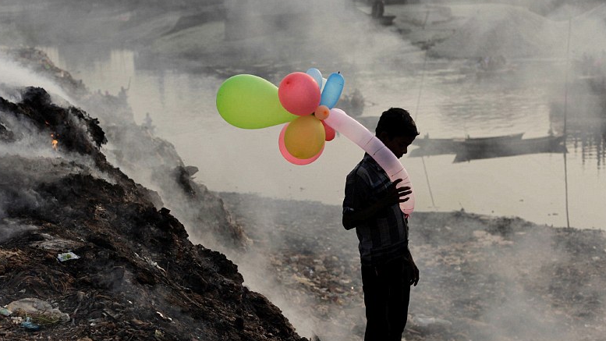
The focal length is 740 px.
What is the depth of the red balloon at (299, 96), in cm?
332.0
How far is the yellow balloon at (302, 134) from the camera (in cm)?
345.7
